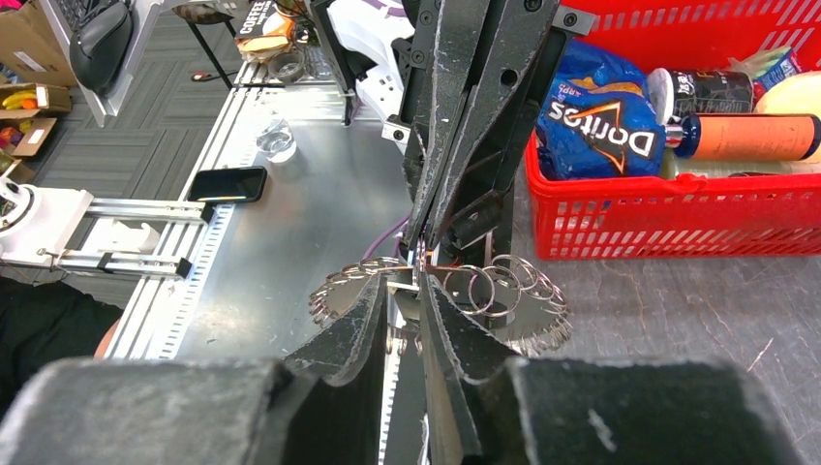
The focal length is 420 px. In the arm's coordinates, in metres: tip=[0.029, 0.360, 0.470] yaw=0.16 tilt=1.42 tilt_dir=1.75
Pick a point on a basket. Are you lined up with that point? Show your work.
Basket: pixel (625, 217)
Where the gripper would land, going straight down: (454, 423)
Gap right in the image ≈ 0.216 m
Gap up in the image ≈ 0.194 m
Image right, in the arm's axes = (cos(yaw), sin(yaw)) = (cos(0.16), sin(0.16)) = (0.987, 0.159)
Image up, in the arm's axes = (-sin(yaw), cos(yaw)) = (-0.159, 0.987)
Move = gap right × image right + gap up × image up = 0.216 × (0.987, 0.159) + 0.194 × (-0.159, 0.987) = (0.182, 0.226) m
Goal = tip + move = (0.029, 0.360) + (0.182, 0.226) = (0.211, 0.586) m
Distance to move = √(0.182² + 0.226²) = 0.290 m
Lined up (within 0.02 m)? 0.290 ≥ 0.02, so no
